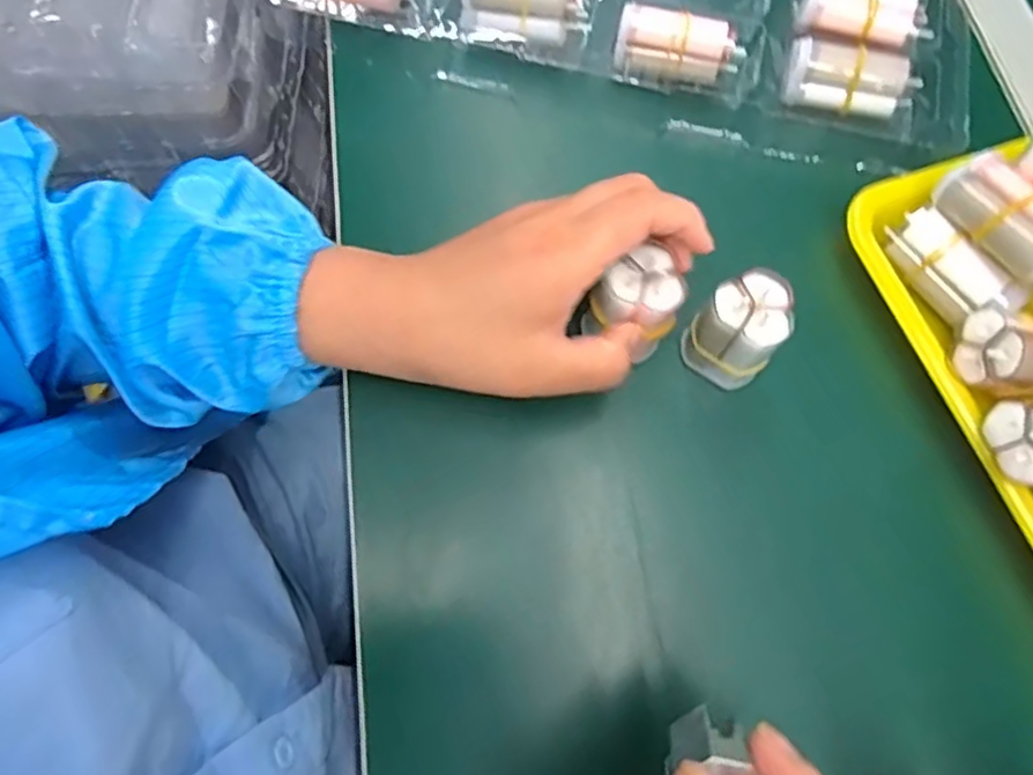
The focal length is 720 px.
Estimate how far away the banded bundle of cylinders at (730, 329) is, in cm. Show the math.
Edges: (782, 276), (703, 378)
True size ≈ 6.0 cm
Size in the image = sqrt((782 - 703)^2 + (378 - 276)^2) = 129 px
Depth = focal length * true size / size in the image = 720 * 6.0 / 129 = 33.5 cm
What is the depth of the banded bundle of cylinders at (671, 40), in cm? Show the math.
Edges: (618, 33), (744, 55)
True size ≈ 7.3 cm
Size in the image = sqrt((744 - 618)^2 + (55 - 33)^2) = 128 px
Depth = focal length * true size / size in the image = 720 * 7.3 / 128 = 41.1 cm
